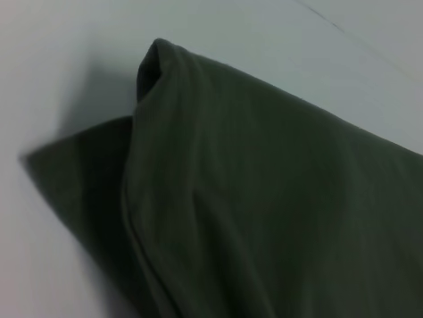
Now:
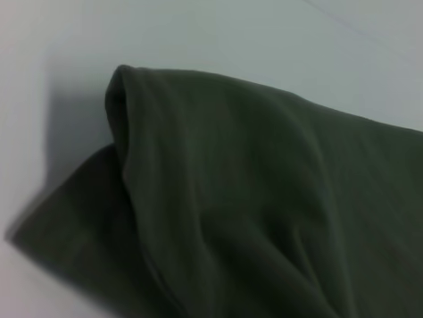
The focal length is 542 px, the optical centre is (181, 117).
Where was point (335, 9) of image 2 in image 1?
[369, 40]
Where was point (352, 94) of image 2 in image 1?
[384, 124]
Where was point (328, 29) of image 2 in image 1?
[362, 59]
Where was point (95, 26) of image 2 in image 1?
[145, 39]
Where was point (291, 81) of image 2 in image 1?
[326, 107]
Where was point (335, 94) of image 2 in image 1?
[367, 123]
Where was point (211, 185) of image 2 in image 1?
[249, 201]
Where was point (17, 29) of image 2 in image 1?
[75, 37]
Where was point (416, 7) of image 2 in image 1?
out of view
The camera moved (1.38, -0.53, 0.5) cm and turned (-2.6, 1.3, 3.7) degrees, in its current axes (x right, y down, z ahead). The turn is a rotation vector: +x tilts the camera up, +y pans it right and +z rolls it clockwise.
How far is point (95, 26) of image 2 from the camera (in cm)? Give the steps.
In image 1: (145, 39)
Lens distortion: small
Corrected for the turn = (145, 39) rotated by (2.6, -1.3, -3.7) degrees = (127, 16)
Disparity in x = 127 - 95 = 32 px
Pixels from centre = 127 - 181 = -54 px
Depth = (focal length * move right - pixels from centre * move ahead) / disparity = (542 * 1.38 - (-54) * 0.5) / 32 = (747.96 - (-27)) / 32 = 774.96 / 32 = 24.2 cm
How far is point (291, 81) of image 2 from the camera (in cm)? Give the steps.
In image 1: (326, 107)
Lens distortion: small
Corrected for the turn = (326, 107) rotated by (2.6, -1.3, -3.7) degrees = (311, 74)
Disparity in x = 311 - 291 = 20 px
Pixels from centre = 311 - 181 = 130 px
Depth = (focal length * move right - pixels from centre * move ahead) / disparity = (542 * 1.38 - 130 * 0.5) / 20 = (747.96 - 65) / 20 = 682.96 / 20 = 34.1 cm
